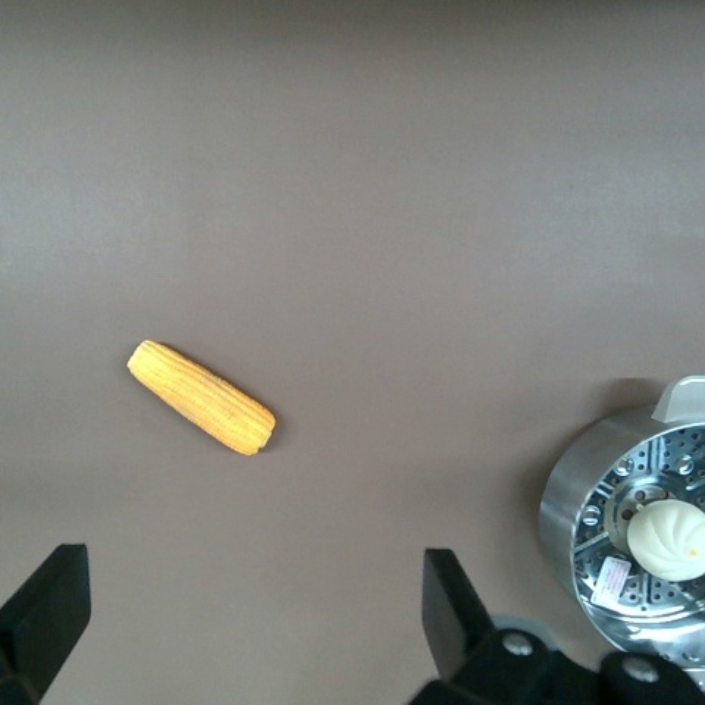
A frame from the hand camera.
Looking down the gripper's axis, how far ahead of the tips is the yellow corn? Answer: Approx. 0.380 metres
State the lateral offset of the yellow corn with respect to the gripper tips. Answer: Left 0.090 metres
